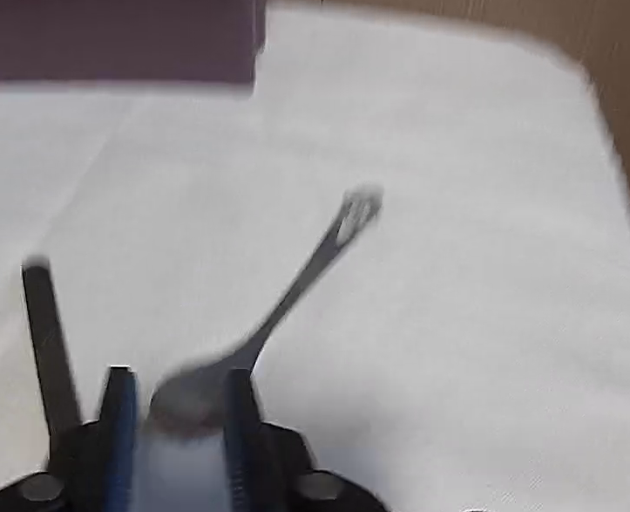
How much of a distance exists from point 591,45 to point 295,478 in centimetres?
37.5

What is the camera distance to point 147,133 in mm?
254

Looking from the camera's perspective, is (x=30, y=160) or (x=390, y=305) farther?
(x=30, y=160)

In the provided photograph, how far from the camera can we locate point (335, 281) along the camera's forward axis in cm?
20.5

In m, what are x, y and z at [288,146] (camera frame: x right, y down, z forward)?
(-0.012, -0.052, 0.253)

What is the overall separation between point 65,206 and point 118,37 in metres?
0.097

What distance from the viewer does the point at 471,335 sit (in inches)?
7.66

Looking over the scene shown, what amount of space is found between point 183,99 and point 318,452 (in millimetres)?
196

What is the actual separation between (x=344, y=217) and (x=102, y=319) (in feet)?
0.349

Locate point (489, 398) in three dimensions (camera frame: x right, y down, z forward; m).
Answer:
(0.063, 0.049, 0.179)

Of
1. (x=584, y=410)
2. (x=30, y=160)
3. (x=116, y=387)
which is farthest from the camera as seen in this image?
(x=30, y=160)

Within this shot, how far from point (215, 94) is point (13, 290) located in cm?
15.0

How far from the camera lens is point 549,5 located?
32.2cm

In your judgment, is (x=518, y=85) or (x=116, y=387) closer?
(x=116, y=387)

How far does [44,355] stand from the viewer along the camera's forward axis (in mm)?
170

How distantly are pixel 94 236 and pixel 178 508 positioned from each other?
0.118 m

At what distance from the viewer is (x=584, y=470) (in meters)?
0.163

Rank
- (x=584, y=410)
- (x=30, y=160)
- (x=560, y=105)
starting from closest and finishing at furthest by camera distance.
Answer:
(x=584, y=410) < (x=30, y=160) < (x=560, y=105)

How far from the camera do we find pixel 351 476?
15.8 cm

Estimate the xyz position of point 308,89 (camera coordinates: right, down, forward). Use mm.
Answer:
(-1, -90, 285)

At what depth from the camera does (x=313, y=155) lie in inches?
9.83

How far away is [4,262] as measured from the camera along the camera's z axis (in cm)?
19.5
